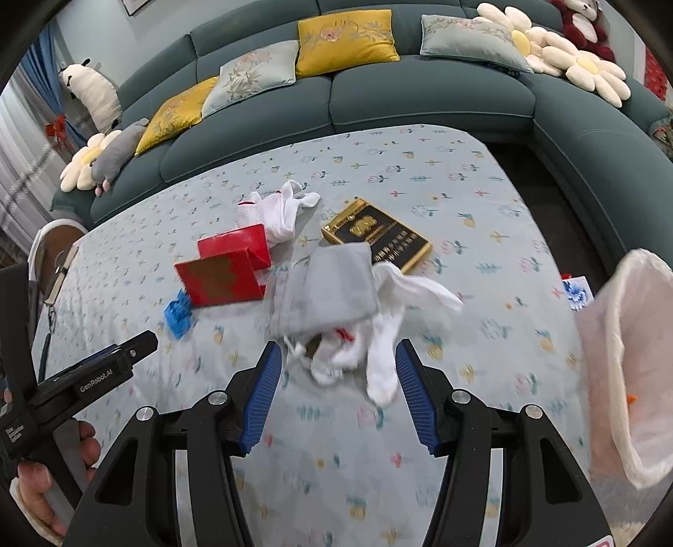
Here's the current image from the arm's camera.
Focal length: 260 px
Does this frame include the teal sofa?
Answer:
yep
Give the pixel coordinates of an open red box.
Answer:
<229, 267>
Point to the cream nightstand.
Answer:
not in the image
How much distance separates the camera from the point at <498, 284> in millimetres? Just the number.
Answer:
193
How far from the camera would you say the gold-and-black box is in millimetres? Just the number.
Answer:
231
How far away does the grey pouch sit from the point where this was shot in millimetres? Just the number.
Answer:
188
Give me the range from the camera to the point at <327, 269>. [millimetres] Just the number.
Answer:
202
